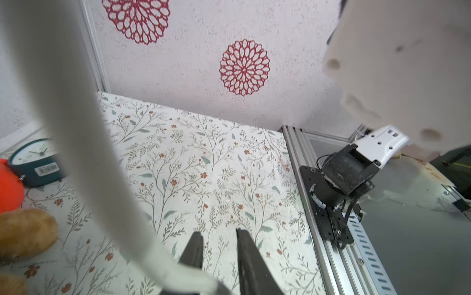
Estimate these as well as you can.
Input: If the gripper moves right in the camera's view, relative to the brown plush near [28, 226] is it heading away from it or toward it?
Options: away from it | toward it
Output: away from it
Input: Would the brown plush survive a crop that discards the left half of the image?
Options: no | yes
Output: no
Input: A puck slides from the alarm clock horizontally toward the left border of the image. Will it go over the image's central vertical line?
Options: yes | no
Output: no
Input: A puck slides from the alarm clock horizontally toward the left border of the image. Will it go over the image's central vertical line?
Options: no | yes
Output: no
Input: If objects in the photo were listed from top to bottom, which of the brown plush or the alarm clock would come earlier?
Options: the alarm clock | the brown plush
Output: the alarm clock
